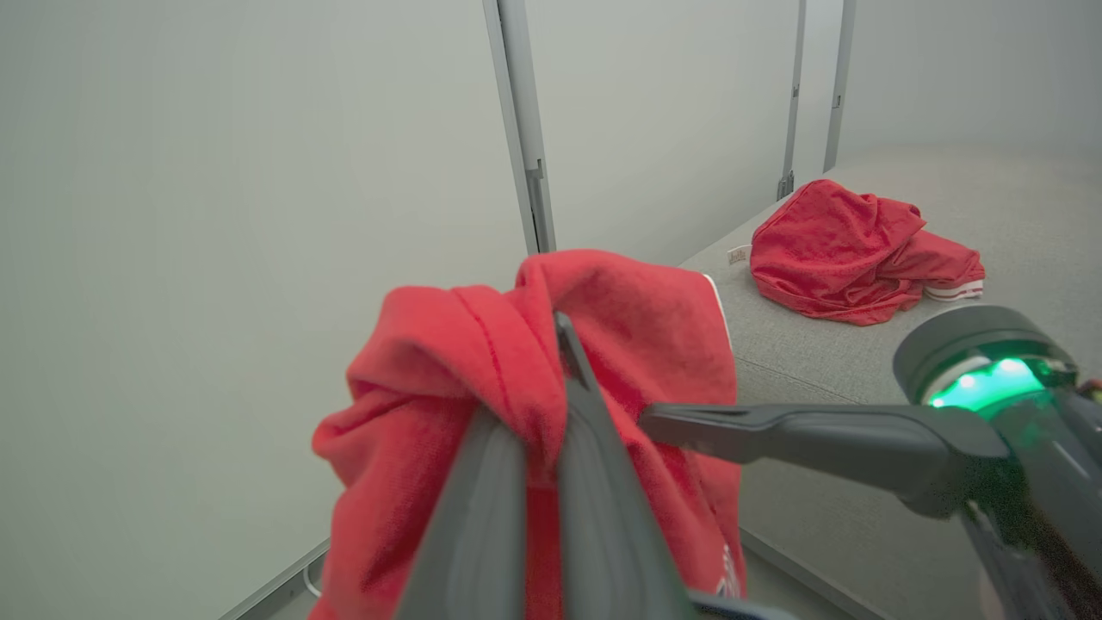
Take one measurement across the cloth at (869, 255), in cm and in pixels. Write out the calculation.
True size ≈ 13.4 cm
Endpoints: (850, 322), (886, 199)
Apparent size = √((886 − 850)² + (322 − 199)²) = 128 px
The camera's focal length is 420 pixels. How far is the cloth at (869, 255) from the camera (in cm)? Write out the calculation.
Depth = focal length × true size ÷ apparent size = 420 × 13.4 ÷ 128 = 44.0 cm
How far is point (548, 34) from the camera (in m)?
0.683
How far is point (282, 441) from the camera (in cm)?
55.5
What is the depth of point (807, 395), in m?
0.400
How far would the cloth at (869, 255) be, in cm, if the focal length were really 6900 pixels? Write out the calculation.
Depth = focal length × true size ÷ apparent size = 6900 × 13.4 ÷ 128 = 722.3 cm
